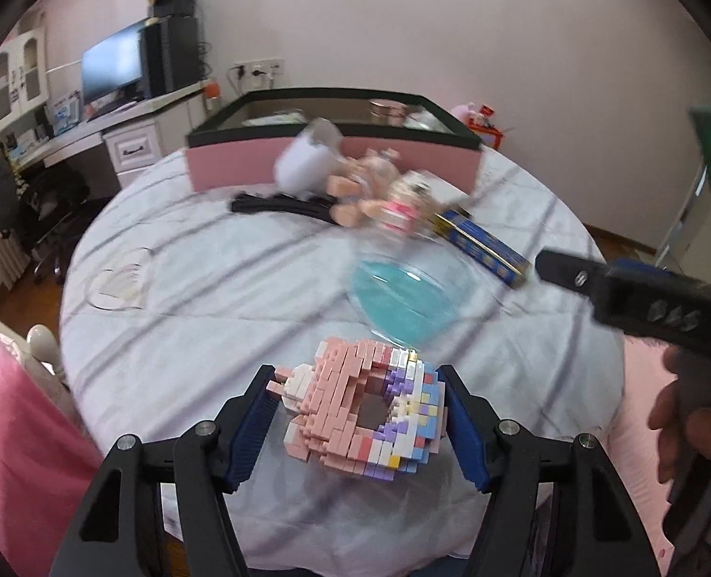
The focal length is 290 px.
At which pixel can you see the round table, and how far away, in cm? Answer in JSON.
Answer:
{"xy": [210, 315], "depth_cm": 14.6}

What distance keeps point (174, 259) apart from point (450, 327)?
18.4 cm

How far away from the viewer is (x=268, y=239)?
0.633ft

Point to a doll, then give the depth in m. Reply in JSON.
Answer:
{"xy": [361, 192], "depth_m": 0.201}

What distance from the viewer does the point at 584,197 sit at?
1.497 m

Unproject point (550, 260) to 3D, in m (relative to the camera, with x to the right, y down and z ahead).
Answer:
(0.099, -0.015, 0.123)

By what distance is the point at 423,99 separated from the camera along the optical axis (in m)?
0.379

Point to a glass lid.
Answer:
(118, 286)

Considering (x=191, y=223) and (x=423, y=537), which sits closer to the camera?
(x=423, y=537)

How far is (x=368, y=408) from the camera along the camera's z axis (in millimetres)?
118

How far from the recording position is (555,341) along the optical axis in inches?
5.79

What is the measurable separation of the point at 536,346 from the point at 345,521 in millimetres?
137

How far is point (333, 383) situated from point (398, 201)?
0.132 meters

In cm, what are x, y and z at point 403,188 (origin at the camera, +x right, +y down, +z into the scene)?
(3.3, -6.9, 18.9)

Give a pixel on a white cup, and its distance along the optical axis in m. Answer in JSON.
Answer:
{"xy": [309, 159], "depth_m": 0.191}

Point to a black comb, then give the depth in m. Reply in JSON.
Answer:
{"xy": [286, 204], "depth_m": 0.215}

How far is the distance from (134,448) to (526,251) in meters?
0.265

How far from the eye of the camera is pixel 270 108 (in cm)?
38.0

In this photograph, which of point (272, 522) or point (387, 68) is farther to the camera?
point (387, 68)

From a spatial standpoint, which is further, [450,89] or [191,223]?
[450,89]

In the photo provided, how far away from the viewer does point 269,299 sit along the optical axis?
157 mm

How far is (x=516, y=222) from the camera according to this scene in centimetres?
23.8
